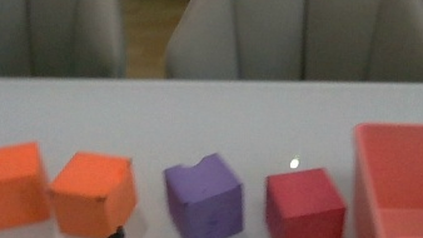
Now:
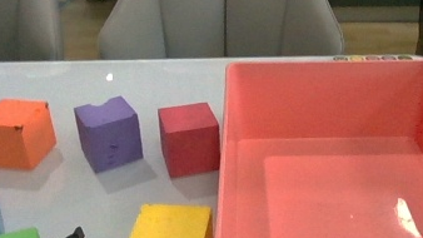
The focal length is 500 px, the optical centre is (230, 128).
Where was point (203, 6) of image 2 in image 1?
[280, 13]
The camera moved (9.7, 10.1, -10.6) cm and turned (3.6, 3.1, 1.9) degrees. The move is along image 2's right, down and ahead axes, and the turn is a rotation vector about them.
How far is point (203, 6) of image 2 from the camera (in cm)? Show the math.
Match in image 1: (280, 13)
Lens distortion: small
With the camera's turn undone = (280, 13) rotated by (-3.6, -3.1, -1.9) degrees = (249, 45)
Parallax in x = 249 - 203 = 46 px
Pixels from centre = 249 - 230 = 19 px
Depth = (focal length × move right - pixels from centre × move ahead) / parallax = (500 × 9.7 - 19 × (-10.6)) / 46 = (4850 - (-201.4)) / 46 = 5051.4 / 46 = 109.8 cm
